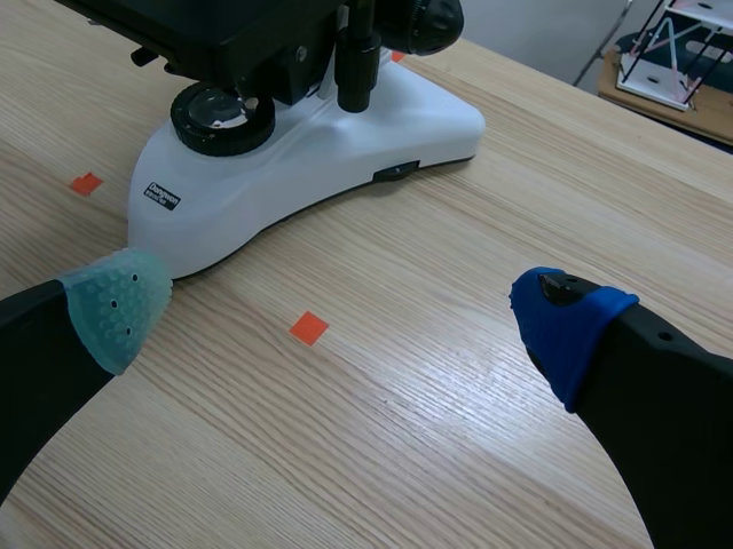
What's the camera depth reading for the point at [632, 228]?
Depth: 380 millimeters.
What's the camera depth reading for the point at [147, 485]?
Depth: 245 millimeters.
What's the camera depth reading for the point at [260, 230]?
Depth: 321 millimeters.
